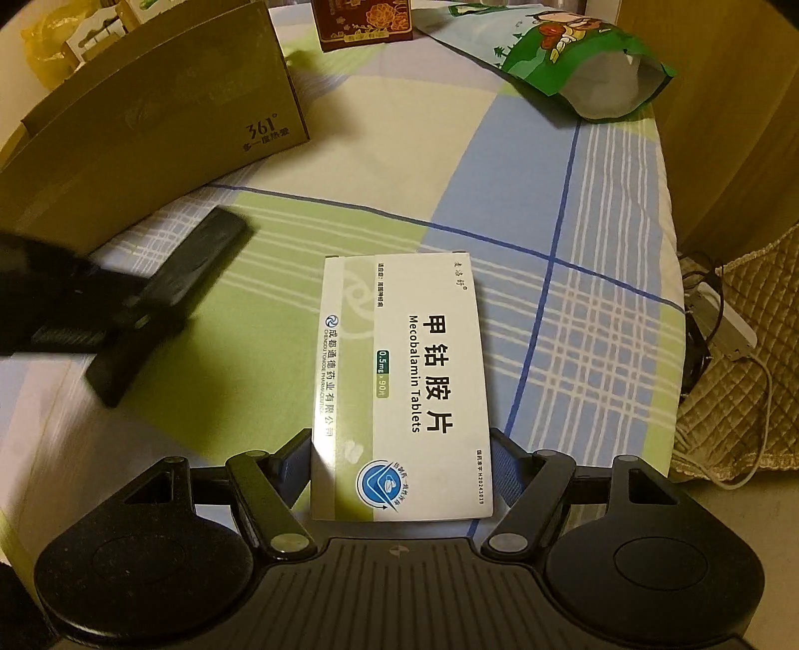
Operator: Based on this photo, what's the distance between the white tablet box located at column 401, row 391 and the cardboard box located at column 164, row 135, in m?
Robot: about 0.243 m
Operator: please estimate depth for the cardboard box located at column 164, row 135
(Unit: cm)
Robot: about 19.5 cm
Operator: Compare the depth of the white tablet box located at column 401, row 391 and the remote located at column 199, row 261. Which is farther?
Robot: the remote
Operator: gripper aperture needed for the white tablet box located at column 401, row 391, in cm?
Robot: about 6.3 cm
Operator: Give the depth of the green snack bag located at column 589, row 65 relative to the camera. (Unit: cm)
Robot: about 19.5 cm
